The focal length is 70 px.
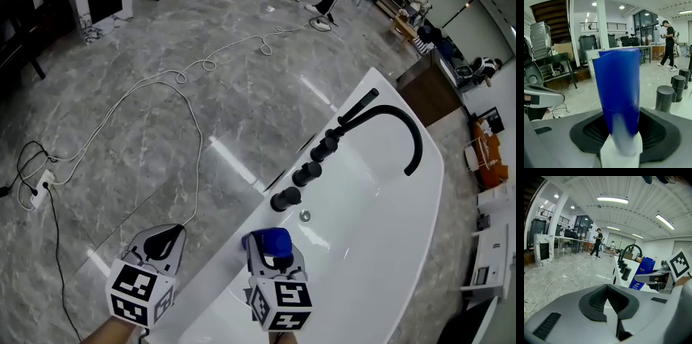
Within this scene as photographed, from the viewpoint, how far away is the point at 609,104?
0.247ft

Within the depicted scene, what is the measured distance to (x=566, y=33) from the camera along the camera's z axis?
2.870 metres

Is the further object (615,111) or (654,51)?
(654,51)

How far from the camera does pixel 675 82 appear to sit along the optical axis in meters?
0.163

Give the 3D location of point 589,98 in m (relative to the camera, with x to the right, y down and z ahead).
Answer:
(-0.326, 0.255, 1.346)

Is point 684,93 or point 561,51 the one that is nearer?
point 684,93

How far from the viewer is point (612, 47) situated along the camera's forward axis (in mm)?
2319

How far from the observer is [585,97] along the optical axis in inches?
55.08

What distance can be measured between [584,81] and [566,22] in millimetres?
2634

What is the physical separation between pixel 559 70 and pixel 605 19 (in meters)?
2.095

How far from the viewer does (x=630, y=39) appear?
3.191 meters

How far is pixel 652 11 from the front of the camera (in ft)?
7.094

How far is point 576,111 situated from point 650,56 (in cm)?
311.8

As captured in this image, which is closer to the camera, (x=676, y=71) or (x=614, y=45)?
(x=676, y=71)

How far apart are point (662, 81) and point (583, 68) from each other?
2222 mm

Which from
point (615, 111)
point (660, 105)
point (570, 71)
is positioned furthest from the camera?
point (570, 71)

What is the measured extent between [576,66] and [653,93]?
2264mm

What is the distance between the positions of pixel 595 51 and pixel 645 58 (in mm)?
2325

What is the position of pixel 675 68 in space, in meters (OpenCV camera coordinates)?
(2.157, -0.463, 1.712)

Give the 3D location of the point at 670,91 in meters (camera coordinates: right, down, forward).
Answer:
(0.135, 0.021, 0.124)

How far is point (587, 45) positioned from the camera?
2.167 metres

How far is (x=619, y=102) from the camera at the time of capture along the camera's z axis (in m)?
0.072

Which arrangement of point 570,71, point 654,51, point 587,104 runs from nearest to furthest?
point 587,104
point 570,71
point 654,51
